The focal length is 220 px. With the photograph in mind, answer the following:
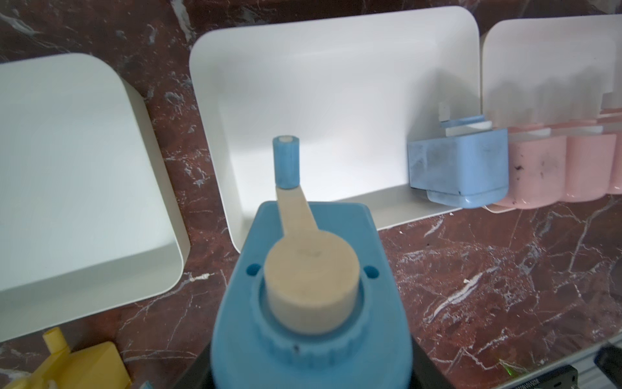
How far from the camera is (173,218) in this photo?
19.5 cm

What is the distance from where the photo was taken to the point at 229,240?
0.784 ft

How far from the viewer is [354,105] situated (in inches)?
9.42

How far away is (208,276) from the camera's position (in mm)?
241

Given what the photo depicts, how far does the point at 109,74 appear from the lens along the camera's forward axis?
162mm

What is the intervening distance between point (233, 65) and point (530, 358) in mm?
600

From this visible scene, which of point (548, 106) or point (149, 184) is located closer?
point (149, 184)

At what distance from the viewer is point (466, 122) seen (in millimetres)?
195

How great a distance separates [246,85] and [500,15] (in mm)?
306

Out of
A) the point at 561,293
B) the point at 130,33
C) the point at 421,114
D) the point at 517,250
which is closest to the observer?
the point at 130,33

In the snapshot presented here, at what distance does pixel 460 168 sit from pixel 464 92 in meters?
0.09

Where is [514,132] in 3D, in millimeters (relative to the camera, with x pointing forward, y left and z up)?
(216, -202, 57)

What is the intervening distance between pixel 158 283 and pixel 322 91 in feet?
0.78

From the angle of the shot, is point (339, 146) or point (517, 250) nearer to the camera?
point (339, 146)

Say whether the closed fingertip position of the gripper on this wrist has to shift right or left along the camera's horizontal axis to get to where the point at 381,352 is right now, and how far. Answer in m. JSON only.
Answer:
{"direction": "right", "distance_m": 0.018}

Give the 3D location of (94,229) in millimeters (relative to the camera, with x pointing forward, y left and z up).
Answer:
(211, 210, -32)

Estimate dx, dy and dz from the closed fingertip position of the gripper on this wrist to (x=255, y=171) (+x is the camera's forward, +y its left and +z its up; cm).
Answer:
(13.5, 5.9, 7.3)

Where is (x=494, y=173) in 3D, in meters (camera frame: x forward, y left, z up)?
(0.195, -0.165, 0.017)

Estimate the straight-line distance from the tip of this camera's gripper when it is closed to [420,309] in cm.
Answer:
27.9

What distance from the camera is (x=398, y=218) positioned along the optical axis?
235 millimetres

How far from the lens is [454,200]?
204 millimetres

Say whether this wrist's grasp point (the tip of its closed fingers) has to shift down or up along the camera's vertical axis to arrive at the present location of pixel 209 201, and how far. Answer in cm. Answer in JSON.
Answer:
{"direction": "up", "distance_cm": 4.3}

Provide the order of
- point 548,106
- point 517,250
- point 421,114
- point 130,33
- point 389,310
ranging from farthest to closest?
1. point 517,250
2. point 548,106
3. point 421,114
4. point 130,33
5. point 389,310

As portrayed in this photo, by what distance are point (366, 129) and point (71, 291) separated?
33.3 cm

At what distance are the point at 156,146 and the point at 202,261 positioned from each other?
119 mm

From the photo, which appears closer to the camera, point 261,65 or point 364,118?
point 261,65

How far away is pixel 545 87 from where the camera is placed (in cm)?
28.0
